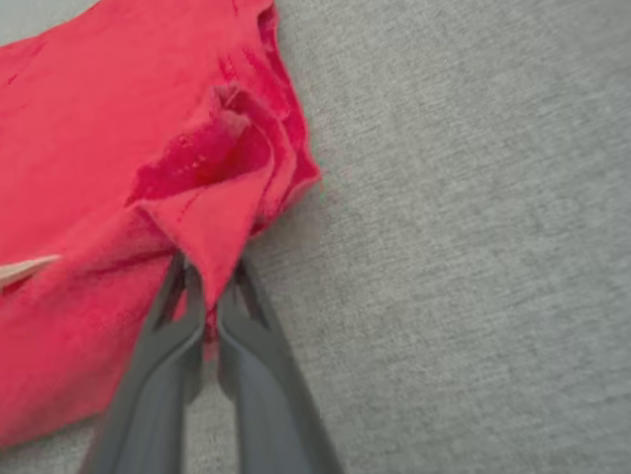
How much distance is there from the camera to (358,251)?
0.459 feet

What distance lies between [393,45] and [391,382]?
109 mm

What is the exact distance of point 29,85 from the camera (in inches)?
8.09

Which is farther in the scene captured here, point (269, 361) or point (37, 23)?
point (37, 23)

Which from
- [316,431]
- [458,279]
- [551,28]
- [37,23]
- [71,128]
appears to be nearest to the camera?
[316,431]

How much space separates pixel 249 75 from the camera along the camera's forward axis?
0.16 metres

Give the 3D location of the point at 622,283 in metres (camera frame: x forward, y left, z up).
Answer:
(0.126, -0.066, -0.010)

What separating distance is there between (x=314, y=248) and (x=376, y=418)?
4.6cm

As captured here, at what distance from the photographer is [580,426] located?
0.12 metres

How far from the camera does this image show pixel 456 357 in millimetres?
125

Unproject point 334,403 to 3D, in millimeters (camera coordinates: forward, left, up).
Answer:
(124, -4, -40)

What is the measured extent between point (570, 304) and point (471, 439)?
3.8 cm

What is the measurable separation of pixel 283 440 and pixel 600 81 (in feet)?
0.44

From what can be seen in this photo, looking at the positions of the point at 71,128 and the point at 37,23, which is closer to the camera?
the point at 71,128

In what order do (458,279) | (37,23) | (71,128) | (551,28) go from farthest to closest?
(37,23)
(71,128)
(551,28)
(458,279)

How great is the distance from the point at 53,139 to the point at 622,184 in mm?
187

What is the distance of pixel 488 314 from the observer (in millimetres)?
128

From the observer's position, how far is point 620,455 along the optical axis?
113mm

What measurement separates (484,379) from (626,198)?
5.5 cm

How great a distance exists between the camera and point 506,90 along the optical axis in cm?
15.4

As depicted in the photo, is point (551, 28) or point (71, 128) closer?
point (551, 28)

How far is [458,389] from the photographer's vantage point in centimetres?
12.2

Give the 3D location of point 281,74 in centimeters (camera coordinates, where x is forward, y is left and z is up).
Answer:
(16.9, 1.1, 5.6)
